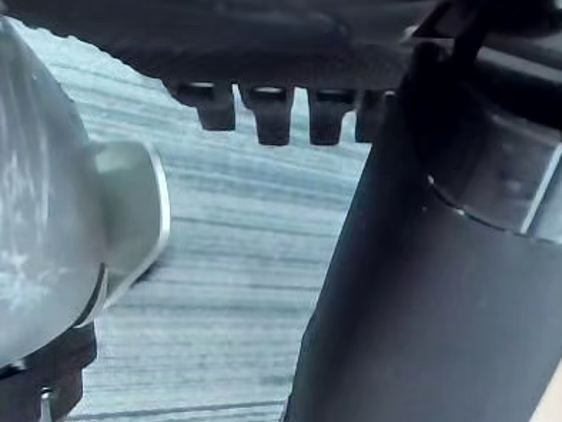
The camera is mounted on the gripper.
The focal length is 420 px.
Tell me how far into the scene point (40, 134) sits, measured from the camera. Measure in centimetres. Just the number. 8.3
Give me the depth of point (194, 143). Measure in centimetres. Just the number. 48.0
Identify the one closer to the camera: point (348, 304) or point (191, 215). point (348, 304)
